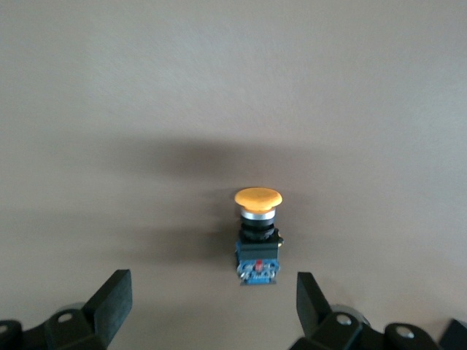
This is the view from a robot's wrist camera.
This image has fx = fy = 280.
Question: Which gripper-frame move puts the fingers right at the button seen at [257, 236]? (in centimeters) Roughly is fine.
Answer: 3 cm to the right, 0 cm up, 7 cm forward

